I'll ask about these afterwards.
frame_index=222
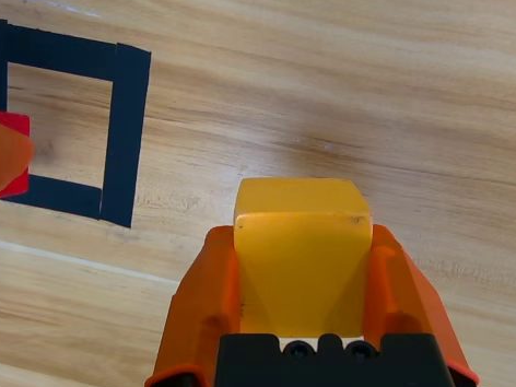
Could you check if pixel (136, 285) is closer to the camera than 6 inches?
no

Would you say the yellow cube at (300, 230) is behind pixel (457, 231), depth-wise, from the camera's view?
no

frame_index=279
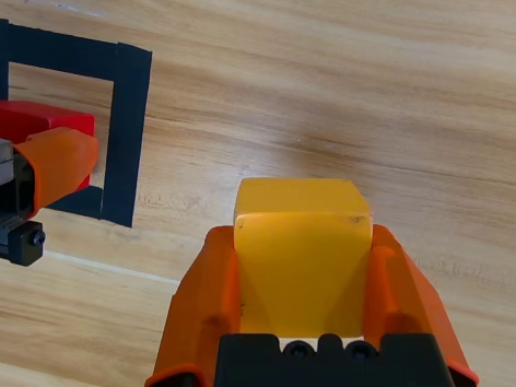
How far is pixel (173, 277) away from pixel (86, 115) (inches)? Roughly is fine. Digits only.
4

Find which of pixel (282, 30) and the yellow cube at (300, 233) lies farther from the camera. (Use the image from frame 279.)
pixel (282, 30)

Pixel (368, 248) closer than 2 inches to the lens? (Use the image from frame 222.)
no

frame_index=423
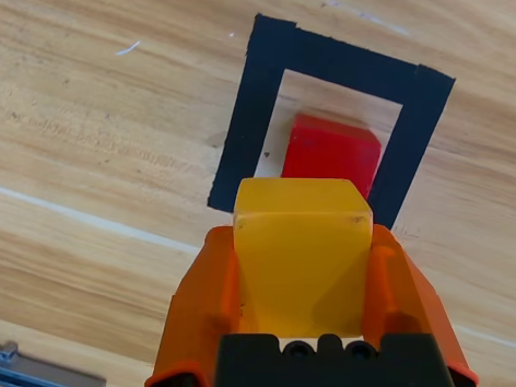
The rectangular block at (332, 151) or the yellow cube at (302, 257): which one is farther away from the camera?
rectangular block

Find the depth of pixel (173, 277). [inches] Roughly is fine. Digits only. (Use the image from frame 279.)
10

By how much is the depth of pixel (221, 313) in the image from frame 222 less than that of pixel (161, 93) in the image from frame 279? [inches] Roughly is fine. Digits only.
6

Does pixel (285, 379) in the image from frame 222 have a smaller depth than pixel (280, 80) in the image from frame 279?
yes

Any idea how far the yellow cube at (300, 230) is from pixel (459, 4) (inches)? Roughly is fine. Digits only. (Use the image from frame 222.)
6

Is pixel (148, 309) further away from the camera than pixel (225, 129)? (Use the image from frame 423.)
yes

